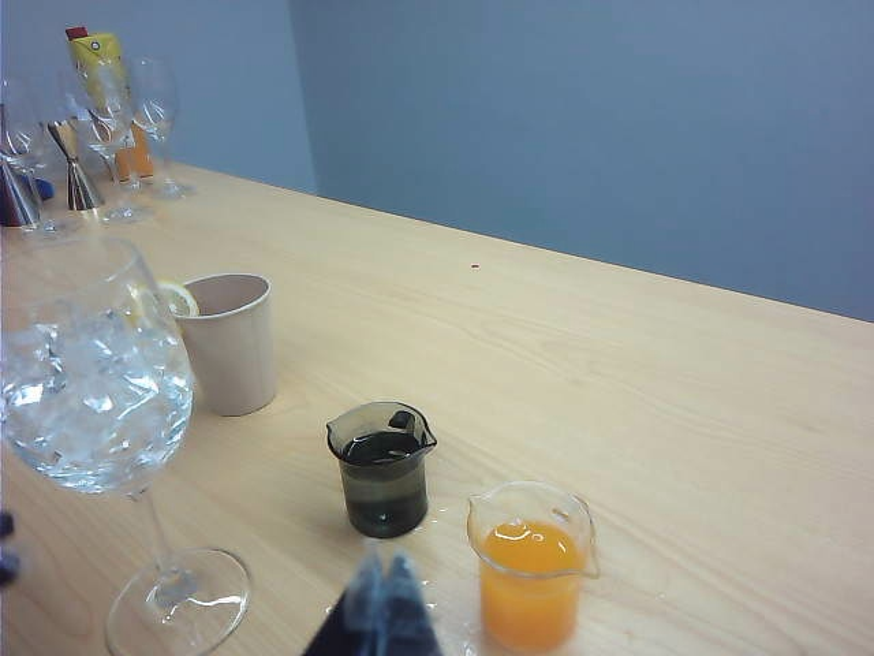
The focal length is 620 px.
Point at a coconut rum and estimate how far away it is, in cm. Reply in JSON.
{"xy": [385, 451], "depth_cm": 36.9}
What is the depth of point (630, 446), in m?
0.434
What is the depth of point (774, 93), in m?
1.400
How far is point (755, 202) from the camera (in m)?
1.522
